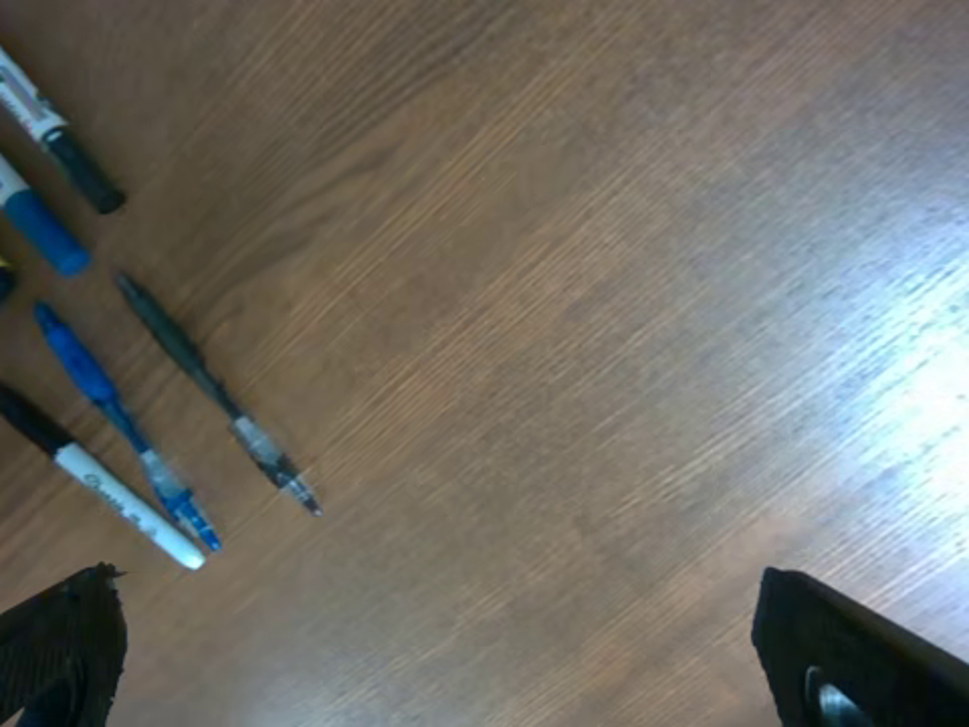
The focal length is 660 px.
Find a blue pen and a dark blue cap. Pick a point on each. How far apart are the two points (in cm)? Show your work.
Blue pen: pixel (91, 380), depth ≈ 30.7 cm
Dark blue cap: pixel (29, 213), depth ≈ 29.2 cm
Offset across the image ≈ 7.8 cm
Depth offset = 30.7 - 29.2 = 1.5 cm
Distance = √(offset across the image² + depth offset²) = √(7.8² + 1.5²) = 7.9 cm
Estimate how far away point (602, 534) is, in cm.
29.2
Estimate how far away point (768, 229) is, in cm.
25.9
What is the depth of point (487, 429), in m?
0.291
